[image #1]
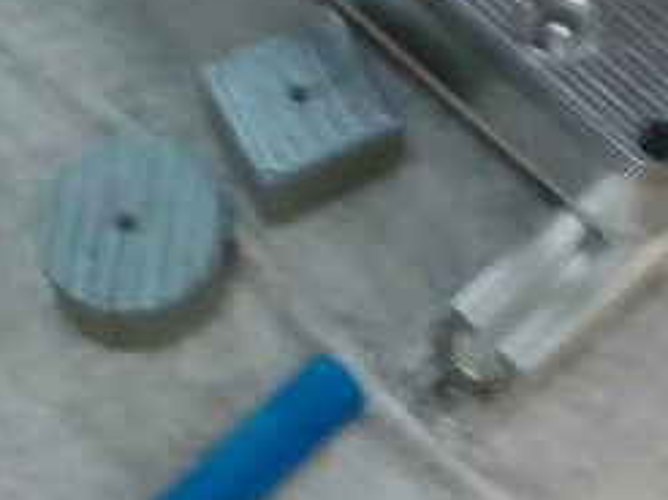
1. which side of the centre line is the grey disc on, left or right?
left
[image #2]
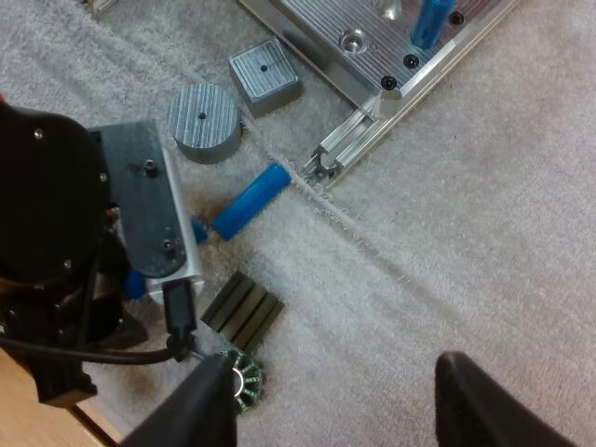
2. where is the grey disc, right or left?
left
